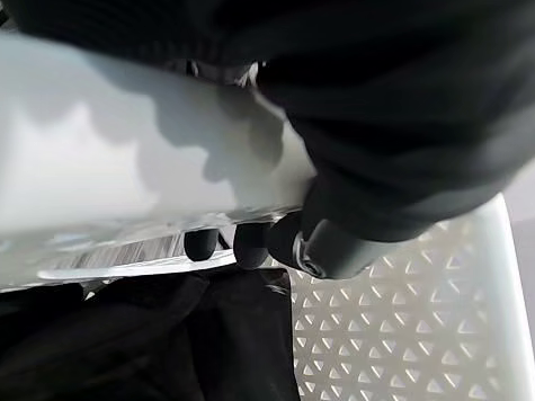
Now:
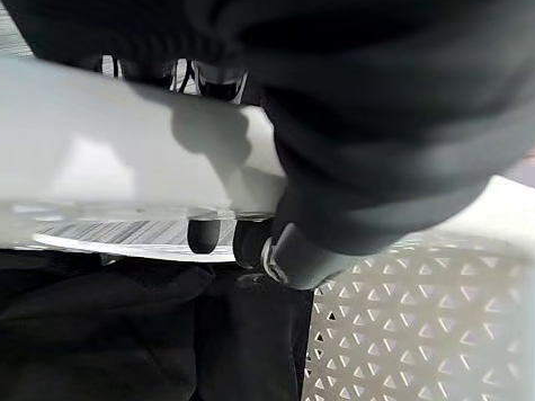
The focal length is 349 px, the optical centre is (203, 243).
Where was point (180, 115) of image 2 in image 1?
moved
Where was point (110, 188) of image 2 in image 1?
moved
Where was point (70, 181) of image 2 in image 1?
moved
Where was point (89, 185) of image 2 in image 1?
moved
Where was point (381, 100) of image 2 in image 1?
on the gripper
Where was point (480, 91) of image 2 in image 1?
on the gripper
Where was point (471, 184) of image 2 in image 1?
on the gripper
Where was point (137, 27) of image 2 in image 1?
on the gripper
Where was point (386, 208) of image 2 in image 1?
on the gripper
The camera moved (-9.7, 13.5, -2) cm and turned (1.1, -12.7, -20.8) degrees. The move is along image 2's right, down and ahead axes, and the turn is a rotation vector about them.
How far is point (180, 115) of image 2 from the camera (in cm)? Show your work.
Match in image 1: it moved, so can't triangulate
Estimated depth ≈ 8.0 cm
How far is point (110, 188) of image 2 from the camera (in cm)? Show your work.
Match in image 1: it moved, so can't triangulate
Estimated depth ≈ 7.7 cm
